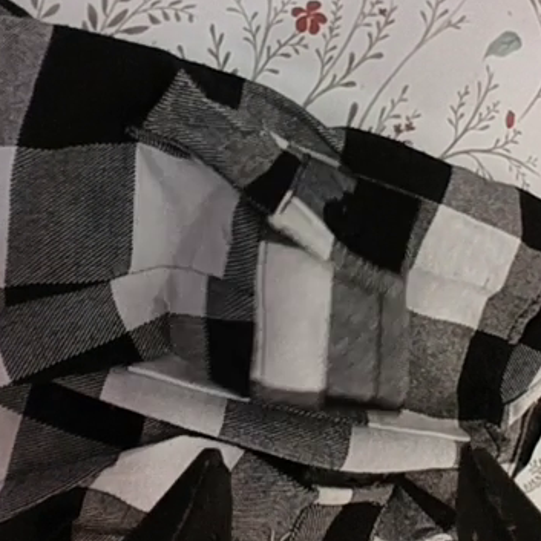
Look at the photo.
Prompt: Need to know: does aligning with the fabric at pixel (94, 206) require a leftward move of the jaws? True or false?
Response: true

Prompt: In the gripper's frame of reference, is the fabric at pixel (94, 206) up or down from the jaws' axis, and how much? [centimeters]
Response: up: 2.8 centimeters

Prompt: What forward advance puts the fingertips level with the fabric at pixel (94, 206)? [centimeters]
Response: approx. 6.2 centimeters

